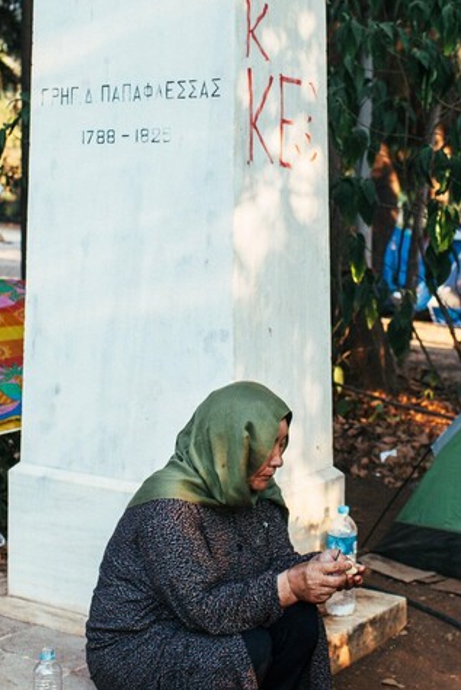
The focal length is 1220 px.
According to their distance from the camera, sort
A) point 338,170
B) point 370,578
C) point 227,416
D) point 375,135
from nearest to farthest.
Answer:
1. point 227,416
2. point 370,578
3. point 375,135
4. point 338,170

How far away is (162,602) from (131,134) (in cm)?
170

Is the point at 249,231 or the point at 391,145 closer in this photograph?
the point at 249,231

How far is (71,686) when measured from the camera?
12.9 feet

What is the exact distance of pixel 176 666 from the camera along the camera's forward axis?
3.44m

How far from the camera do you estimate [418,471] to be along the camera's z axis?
7517mm

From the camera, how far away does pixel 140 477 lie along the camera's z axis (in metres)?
4.42

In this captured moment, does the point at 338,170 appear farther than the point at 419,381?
No

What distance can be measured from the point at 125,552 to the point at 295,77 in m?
1.92

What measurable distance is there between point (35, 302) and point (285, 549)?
1.49 metres

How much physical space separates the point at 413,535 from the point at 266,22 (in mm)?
2546

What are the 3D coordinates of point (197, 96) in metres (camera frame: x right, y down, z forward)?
(-0.12, -0.86, 4.19)

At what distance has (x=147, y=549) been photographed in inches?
137

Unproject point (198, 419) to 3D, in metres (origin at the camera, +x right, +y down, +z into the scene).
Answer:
(-0.09, 0.21, 3.55)

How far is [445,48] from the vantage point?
20.2ft

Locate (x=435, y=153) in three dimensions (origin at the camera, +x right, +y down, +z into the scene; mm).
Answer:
(1095, -1023, 6441)

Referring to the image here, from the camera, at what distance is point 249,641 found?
345 centimetres

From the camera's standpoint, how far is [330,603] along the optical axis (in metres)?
4.66

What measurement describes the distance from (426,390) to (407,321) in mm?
2793

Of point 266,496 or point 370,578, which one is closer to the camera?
point 266,496

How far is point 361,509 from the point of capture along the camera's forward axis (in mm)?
6845

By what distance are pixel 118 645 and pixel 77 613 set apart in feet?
3.52

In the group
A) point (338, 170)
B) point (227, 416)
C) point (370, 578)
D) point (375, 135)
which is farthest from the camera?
point (338, 170)
